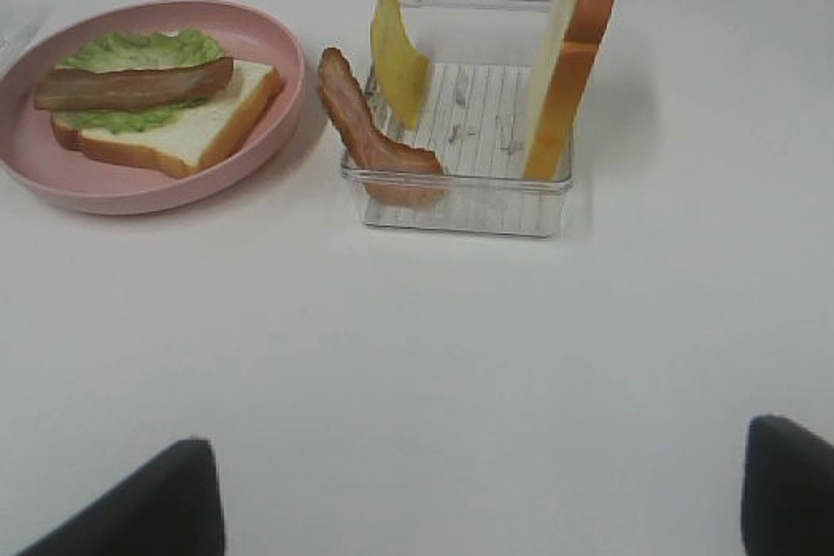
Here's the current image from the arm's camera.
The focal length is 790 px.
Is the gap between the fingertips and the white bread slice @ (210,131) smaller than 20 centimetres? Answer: No
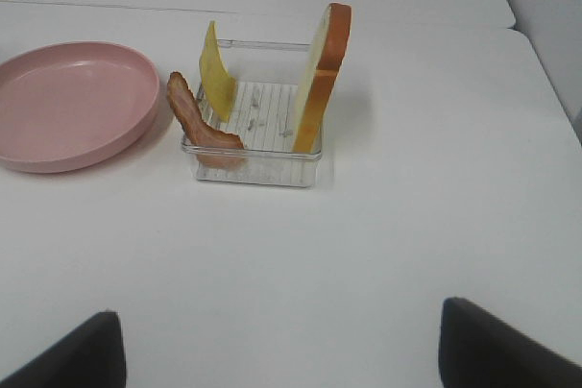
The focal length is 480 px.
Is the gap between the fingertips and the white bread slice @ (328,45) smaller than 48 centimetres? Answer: Yes
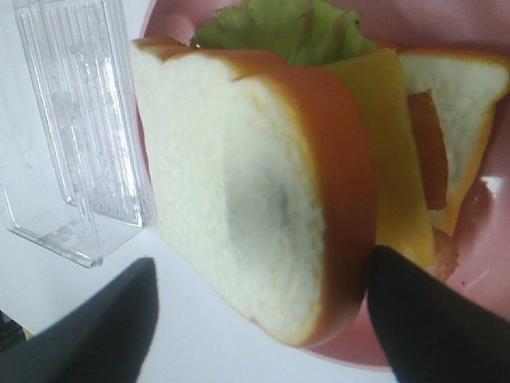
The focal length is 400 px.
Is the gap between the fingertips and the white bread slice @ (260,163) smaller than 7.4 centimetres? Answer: Yes
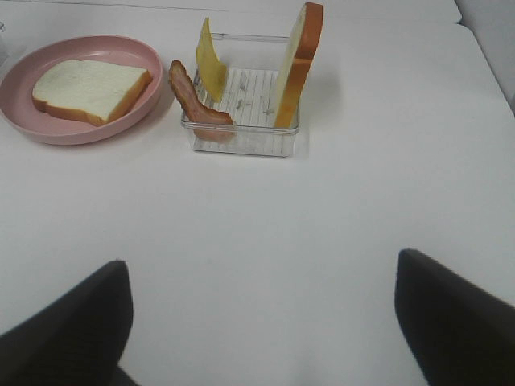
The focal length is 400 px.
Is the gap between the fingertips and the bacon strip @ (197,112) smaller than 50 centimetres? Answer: Yes
